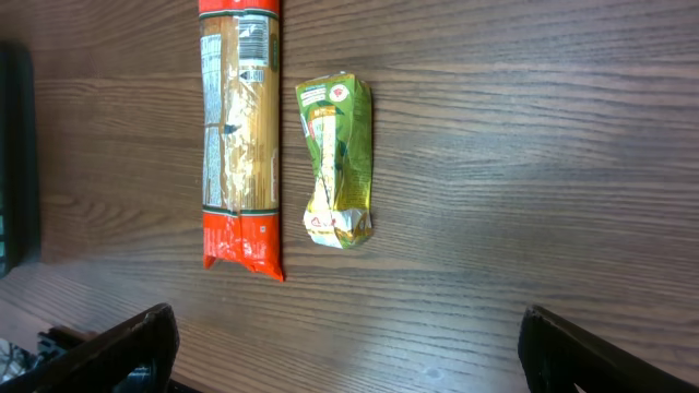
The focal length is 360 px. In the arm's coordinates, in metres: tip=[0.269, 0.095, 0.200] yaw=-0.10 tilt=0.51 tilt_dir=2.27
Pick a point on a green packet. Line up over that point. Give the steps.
Green packet: pixel (333, 96)
Going straight down, the gripper lands at: (445, 218)
Error right in the picture ≈ -0.081 m
Error up in the picture ≈ 0.096 m
Picture right, in the arm's axes = (cos(yaw), sin(yaw)) = (cos(-0.10), sin(-0.10)) = (0.995, -0.100)
Picture up, in the arm's axes = (-sin(yaw), cos(yaw)) = (0.100, 0.995)
Move = error right · picture right + error up · picture up = -0.081 · (0.995, -0.100) + 0.096 · (0.100, 0.995) = (-0.071, 0.104) m
New position = tip + move = (0.269, 0.095) + (-0.071, 0.104) = (0.198, 0.199) m
Distance to move = √((-0.071)² + 0.104²) = 0.126 m
Lined up before the move (within 0.02 m)? 0.126 ≥ 0.02, so no
